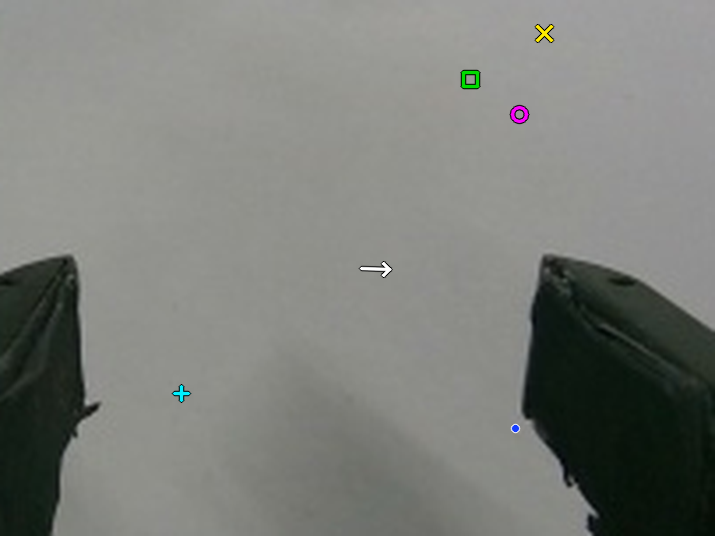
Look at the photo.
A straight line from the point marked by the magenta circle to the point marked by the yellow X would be 2.9 cm long.
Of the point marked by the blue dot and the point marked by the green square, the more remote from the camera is the point marked by the green square.
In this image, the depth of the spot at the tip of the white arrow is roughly 16.1 cm.
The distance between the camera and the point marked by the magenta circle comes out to 18.6 cm.
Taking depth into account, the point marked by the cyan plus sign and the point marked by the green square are 10.3 cm apart.
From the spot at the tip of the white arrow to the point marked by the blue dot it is 3.9 cm.
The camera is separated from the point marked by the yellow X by 20.1 cm.
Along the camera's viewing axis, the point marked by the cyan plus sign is 14.2 cm out.
